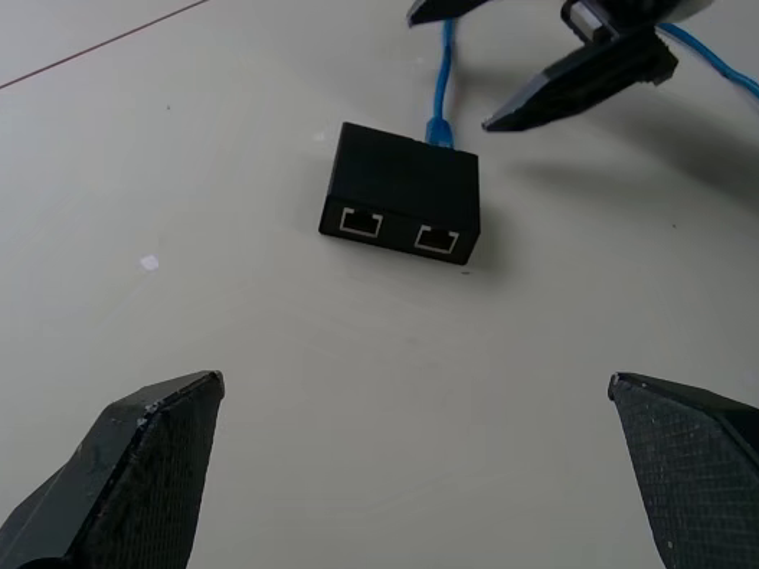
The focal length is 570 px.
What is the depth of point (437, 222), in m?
0.208
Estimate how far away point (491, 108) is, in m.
0.277
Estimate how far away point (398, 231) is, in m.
0.211
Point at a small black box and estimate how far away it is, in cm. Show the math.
Pixel: (402, 193)
Edge pixels: (332, 177), (478, 210)
Apparent size = sqrt((478 - 332)**2 + (210 - 177)**2) = 150 px
Real size ~ 5.7 cm
Depth = focal length * real size / apparent size = 570 * 5.7 / 150 = 21.7 cm
